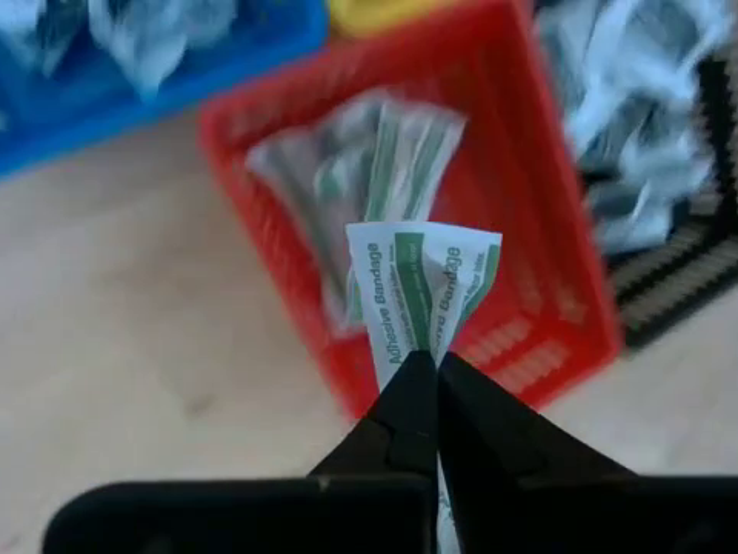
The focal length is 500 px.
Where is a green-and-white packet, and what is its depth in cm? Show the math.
Pixel: (426, 263)
Endpoints: (361, 307), (490, 286)
Apparent span = sqrt((490 - 361)^2 + (307 - 286)^2) = 131 px
Actual span ≈ 2.8 cm
Distance = focal length * actual span / apparent span = 500 * 2.8 / 131 = 10.7 cm
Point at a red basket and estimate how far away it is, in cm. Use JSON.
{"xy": [460, 62], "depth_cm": 19.4}
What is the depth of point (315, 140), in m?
0.198
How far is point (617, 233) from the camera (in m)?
0.217
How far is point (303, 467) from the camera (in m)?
0.233
